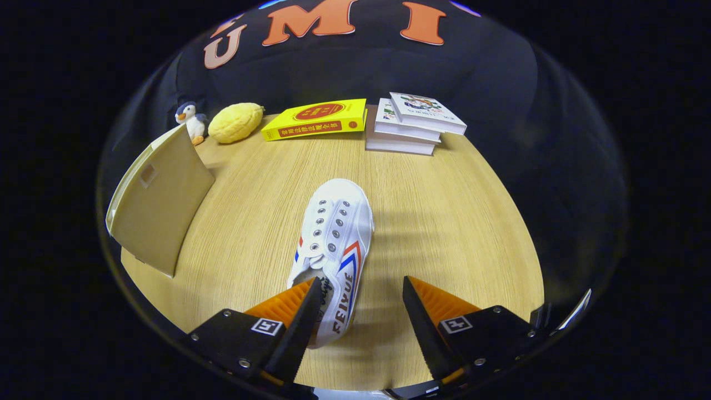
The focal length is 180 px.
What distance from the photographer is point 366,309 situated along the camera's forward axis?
169 millimetres

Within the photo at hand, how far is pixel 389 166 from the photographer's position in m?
0.344

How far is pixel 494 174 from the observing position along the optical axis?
0.359 meters

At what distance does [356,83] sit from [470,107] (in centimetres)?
46.6

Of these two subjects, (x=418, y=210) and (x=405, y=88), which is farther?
(x=405, y=88)

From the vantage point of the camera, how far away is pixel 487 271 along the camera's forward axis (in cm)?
19.8

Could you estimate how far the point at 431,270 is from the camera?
204 millimetres

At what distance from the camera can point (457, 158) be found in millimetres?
387

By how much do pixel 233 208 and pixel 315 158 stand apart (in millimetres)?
198

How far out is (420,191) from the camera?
301 mm

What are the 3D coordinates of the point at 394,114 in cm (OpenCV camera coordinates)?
(8.1, -25.8, 38.2)

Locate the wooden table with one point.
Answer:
[444, 222]

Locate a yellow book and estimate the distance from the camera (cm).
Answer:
(316, 119), 36.1 cm

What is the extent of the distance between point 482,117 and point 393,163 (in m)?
0.590

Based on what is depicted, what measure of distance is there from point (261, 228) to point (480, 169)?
0.476 m

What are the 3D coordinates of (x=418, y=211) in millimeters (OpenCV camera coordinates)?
(89, 8, 271)

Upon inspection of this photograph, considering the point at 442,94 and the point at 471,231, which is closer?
the point at 471,231

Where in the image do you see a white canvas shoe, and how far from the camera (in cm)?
(334, 241), 17.0 cm

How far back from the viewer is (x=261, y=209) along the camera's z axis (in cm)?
26.0

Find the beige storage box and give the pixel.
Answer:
(159, 202)

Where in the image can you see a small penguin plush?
(190,119)

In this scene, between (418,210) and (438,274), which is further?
(418,210)

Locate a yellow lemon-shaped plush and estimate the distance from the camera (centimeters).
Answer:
(236, 122), 35.0 centimeters
